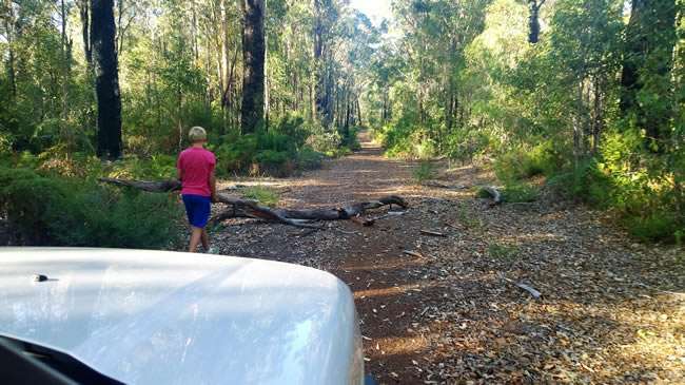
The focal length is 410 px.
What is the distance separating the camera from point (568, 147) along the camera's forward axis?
1045 centimetres

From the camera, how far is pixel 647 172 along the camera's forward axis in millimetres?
6445

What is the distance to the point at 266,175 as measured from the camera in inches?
578

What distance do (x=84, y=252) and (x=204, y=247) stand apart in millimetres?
3307

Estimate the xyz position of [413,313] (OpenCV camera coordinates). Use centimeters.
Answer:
(73, 124, 418)

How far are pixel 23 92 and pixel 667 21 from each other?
15934 millimetres

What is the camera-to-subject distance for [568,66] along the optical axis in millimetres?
9008

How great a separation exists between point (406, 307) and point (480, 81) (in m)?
15.1

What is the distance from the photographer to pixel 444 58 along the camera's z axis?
20875 mm

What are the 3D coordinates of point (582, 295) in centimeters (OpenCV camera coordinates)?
(264, 114, 451)

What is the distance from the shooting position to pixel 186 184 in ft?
16.7

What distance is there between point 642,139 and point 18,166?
948 centimetres

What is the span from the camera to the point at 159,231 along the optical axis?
5.05m

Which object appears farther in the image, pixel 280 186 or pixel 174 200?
pixel 280 186

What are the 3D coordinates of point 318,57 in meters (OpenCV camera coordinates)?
(-1.98, -11.25, 34.09)

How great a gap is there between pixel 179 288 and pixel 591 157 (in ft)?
30.9

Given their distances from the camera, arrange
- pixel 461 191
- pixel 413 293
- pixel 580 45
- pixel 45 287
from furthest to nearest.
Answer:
pixel 461 191
pixel 580 45
pixel 413 293
pixel 45 287

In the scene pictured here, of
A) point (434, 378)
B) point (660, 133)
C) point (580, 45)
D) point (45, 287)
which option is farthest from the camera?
point (580, 45)

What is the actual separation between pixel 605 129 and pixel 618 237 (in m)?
3.81

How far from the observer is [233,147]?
46.5 feet

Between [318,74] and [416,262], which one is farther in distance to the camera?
[318,74]

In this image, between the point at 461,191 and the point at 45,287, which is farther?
the point at 461,191

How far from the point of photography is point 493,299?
4461mm
